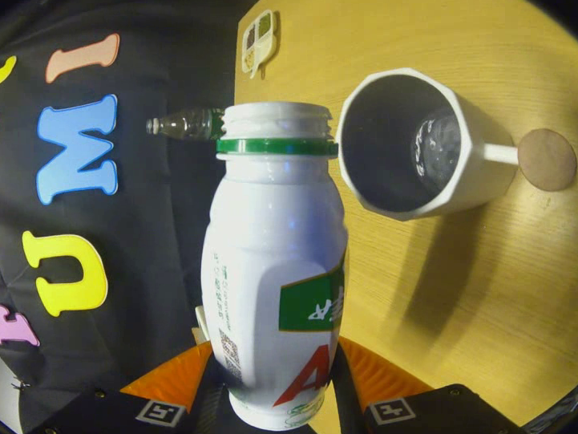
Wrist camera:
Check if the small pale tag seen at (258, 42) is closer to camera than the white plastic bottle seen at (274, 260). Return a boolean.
false
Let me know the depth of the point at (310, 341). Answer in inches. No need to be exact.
3 in
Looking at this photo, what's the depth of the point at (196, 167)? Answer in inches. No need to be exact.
28 in
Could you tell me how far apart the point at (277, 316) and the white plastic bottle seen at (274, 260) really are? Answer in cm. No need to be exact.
2 cm
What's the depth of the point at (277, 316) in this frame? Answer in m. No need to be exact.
0.08 m
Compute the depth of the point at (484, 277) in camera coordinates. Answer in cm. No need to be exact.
17 cm
